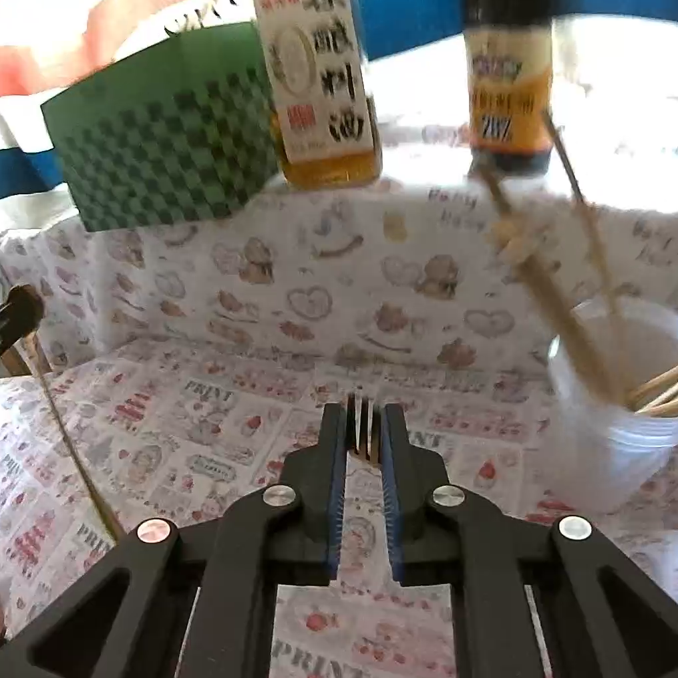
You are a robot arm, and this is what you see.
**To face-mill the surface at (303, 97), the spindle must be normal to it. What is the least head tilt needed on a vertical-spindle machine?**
87°

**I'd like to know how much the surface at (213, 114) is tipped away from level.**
89°

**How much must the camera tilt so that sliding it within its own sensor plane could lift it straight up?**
39°

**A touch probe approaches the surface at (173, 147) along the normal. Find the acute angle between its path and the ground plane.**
4°

